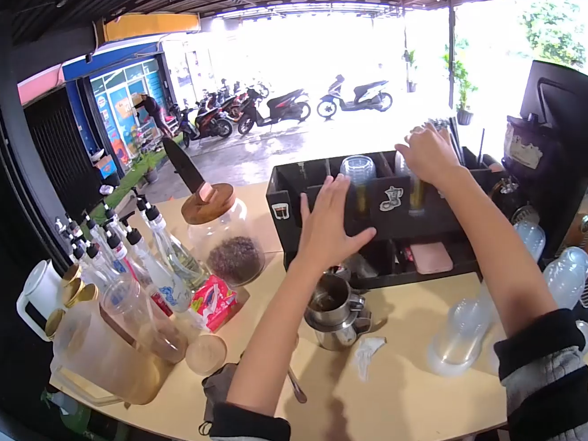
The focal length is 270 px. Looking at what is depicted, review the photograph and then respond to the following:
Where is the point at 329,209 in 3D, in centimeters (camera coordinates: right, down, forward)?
(5.0, -1.6, 39.3)

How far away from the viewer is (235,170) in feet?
14.44

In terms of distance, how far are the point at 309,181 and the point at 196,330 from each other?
414mm

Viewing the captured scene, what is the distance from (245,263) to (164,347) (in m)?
0.27

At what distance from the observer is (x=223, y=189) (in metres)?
0.57

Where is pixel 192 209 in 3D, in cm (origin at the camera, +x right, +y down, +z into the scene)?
(-20.8, -2.5, 52.9)

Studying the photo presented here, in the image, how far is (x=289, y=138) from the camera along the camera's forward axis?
5.13 m

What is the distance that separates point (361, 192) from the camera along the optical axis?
48.0 centimetres

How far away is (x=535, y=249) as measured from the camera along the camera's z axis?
11.57 inches

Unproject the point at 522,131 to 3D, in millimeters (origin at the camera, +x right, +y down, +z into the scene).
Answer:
(350, -155, 304)

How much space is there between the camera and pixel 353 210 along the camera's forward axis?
485 mm

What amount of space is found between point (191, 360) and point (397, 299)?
17.79 inches

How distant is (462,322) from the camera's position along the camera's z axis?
30.1 centimetres

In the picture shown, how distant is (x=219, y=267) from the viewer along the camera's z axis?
23.85 inches

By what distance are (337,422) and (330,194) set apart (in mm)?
367

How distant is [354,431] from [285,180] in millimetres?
474

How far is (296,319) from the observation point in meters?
0.32
